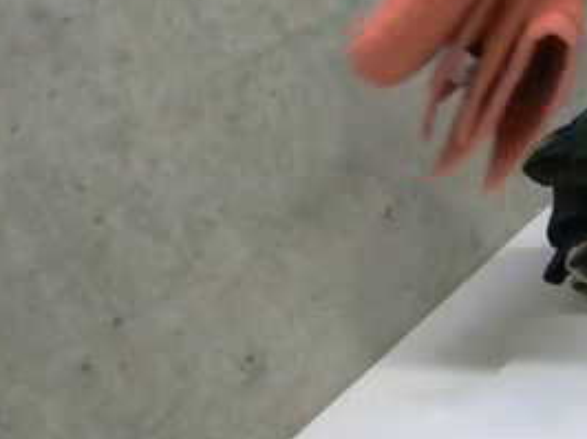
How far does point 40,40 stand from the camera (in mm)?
689

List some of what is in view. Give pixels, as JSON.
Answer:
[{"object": "towel", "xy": [491, 18]}]

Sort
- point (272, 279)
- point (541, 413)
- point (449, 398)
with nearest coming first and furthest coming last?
1. point (541, 413)
2. point (449, 398)
3. point (272, 279)

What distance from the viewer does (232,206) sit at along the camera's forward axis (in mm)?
759

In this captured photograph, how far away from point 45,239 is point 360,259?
28.6cm

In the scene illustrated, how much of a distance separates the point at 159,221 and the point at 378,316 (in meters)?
0.23

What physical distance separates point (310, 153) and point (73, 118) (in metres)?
0.21

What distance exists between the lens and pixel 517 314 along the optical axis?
72.8 cm

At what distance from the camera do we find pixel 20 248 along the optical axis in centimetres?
66.7

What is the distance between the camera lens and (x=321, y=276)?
798mm

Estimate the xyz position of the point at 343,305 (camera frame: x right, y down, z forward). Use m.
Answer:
(0.047, 0.078, 0.808)

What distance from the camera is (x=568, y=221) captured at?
63.5 cm

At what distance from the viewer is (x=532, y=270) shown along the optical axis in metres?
0.80

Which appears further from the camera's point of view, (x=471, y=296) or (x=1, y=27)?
(x=471, y=296)

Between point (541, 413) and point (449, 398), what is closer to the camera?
point (541, 413)

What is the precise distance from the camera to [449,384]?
0.68 m

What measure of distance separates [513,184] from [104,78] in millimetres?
461

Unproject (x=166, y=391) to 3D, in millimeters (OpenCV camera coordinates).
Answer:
(-96, 133, 712)
